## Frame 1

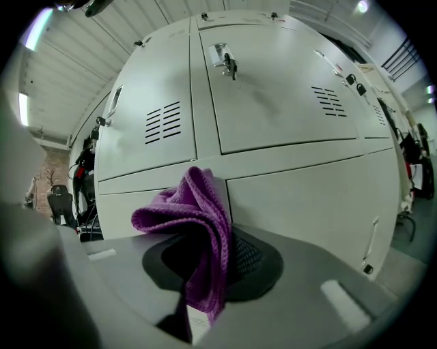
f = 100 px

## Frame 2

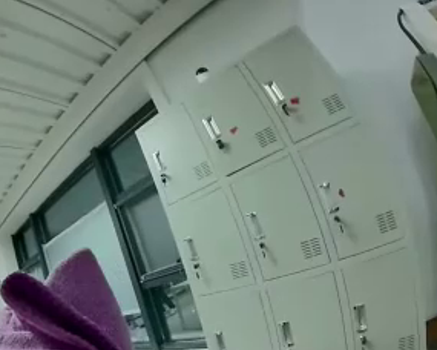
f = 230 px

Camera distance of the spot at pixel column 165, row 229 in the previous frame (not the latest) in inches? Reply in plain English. Approximately 2.9 inches.
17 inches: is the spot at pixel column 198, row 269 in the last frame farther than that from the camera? yes
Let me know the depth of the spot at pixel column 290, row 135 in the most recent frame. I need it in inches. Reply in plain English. About 40.4 inches.
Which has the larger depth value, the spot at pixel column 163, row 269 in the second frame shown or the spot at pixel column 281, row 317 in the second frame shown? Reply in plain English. That would be the spot at pixel column 163, row 269 in the second frame shown.
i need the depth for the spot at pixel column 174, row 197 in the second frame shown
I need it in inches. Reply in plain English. It's about 44.5 inches away.
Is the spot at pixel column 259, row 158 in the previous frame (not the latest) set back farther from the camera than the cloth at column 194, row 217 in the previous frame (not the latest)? yes
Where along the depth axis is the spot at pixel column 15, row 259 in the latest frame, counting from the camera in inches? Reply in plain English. The camera is 112.5 inches from the spot at pixel column 15, row 259 in the latest frame.
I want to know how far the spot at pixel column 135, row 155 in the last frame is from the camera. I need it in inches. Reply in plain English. About 94.5 inches.
